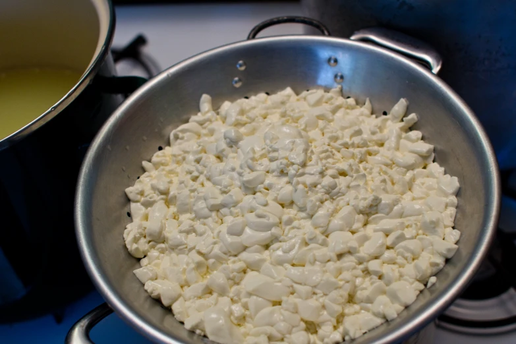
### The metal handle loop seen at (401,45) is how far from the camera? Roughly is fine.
About 642 mm.

